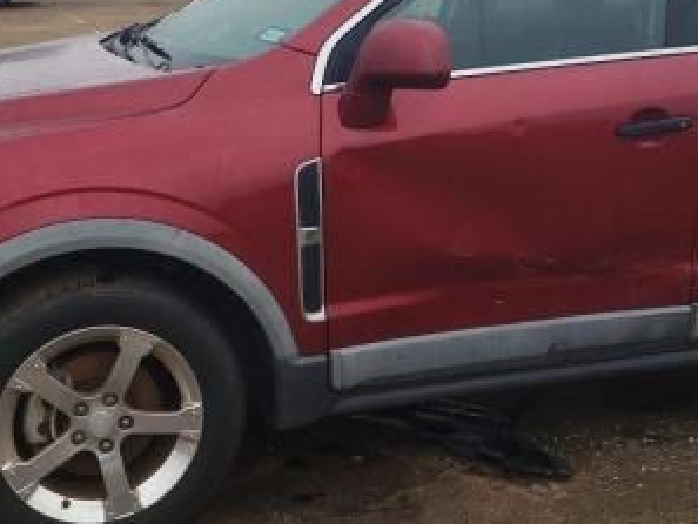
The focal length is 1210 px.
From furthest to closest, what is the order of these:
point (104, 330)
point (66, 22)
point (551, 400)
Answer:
point (66, 22) → point (551, 400) → point (104, 330)

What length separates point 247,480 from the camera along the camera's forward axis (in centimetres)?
367

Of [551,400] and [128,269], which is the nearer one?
[128,269]

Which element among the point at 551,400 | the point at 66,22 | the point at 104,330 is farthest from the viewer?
the point at 66,22

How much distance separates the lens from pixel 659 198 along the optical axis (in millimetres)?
3409

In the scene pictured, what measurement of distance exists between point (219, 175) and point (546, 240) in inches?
36.6

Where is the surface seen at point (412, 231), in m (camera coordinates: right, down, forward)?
(0.17, -0.08, 3.20)

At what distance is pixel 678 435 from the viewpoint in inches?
156

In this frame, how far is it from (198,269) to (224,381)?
0.31 meters

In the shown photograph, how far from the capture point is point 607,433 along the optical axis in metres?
3.99

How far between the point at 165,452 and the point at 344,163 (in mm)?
887

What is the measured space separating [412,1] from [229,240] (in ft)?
2.73

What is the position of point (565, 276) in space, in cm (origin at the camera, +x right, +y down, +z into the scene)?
(61, 4, 340)

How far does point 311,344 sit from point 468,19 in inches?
38.7

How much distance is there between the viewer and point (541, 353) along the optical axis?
345 cm

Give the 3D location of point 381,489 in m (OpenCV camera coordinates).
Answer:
(0.10, 0.66, 3.60)

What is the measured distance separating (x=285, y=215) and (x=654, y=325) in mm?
1187

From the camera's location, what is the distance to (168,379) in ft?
10.5

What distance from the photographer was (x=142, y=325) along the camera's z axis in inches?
120

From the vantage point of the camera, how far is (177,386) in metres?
3.18

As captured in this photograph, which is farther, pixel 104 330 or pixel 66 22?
pixel 66 22

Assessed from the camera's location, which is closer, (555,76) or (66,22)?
(555,76)

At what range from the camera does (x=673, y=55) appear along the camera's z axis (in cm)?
342
